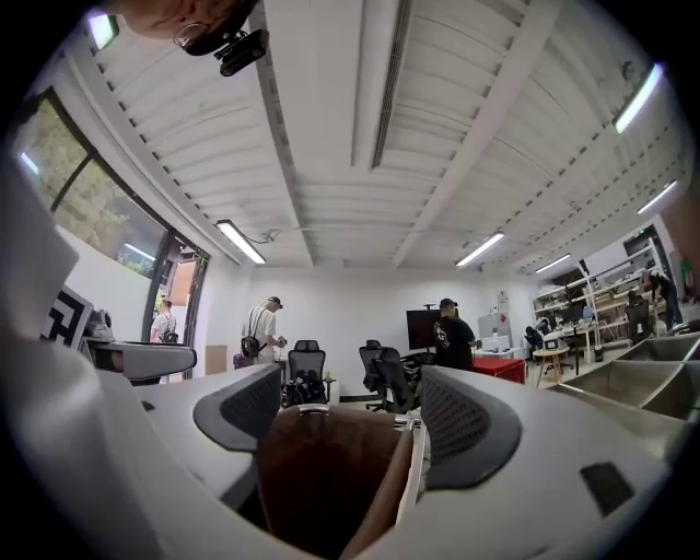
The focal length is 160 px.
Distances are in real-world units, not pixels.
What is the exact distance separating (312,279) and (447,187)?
9.681 ft

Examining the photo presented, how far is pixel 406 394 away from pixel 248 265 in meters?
3.73

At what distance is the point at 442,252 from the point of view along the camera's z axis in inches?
132.94

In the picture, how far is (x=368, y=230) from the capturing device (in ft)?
8.80

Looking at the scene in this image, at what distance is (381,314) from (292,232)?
2373 mm

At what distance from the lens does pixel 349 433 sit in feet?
1.04

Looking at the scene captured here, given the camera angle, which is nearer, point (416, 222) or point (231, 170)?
point (231, 170)

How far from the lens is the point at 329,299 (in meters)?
3.44

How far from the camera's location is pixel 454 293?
3.76m

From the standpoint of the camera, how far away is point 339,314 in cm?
336.2

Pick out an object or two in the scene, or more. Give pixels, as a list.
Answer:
- bag (317,459)

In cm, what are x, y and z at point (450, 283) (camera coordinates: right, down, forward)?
(248.1, 1.9, 382.9)

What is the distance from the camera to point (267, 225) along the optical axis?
2.41 m

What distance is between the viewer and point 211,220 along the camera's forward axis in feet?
6.84

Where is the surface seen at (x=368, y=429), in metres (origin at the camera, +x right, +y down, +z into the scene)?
(0.036, 0.340, 0.307)

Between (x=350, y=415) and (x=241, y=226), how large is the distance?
9.844 ft

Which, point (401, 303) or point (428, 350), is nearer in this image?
point (428, 350)

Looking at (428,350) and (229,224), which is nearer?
(229,224)
